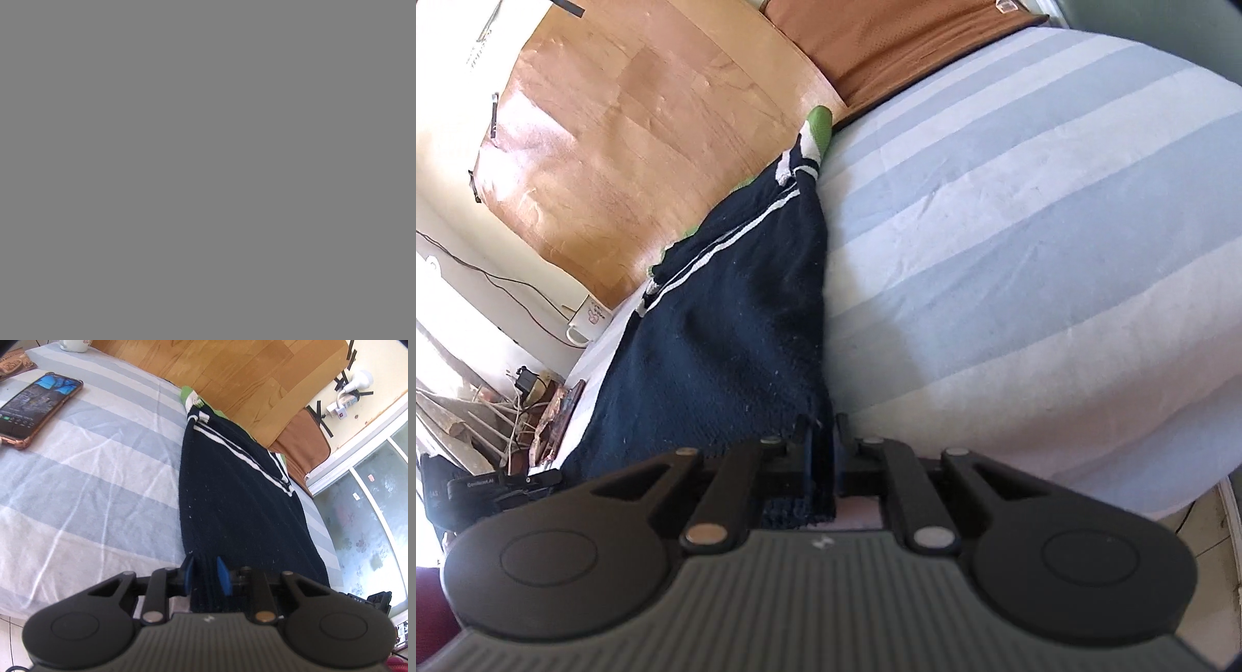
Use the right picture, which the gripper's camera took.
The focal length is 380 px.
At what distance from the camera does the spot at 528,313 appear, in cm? 89.2 cm
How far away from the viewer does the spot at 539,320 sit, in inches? 36.2 in
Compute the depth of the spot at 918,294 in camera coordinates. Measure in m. 0.172 m
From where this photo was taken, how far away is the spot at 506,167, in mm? 622 mm
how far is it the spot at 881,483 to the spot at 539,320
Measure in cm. 118.5 cm
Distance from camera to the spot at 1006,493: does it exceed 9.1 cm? no
